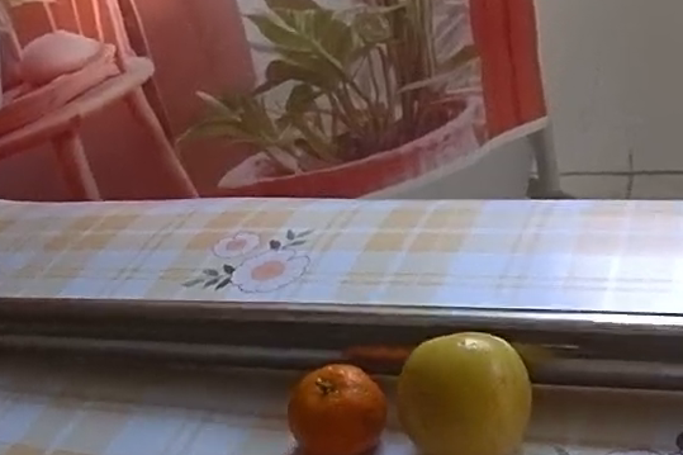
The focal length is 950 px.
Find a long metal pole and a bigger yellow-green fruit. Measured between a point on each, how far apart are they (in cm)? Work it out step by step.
Long metal pole: at (573, 349), depth ≈ 32.4 cm
Bigger yellow-green fruit: at (466, 396), depth ≈ 30.1 cm
Difference across the image ≈ 4.7 cm
Depth difference = 32.4 - 30.1 = 2.3 cm
Straight-line distance = sqrt(difference across the image^2 + depth difference^2) = sqrt(4.7^2 + 2.3^2) = 5.2 cm
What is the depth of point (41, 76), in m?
0.957
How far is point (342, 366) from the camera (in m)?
0.346
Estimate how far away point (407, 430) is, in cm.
31.5
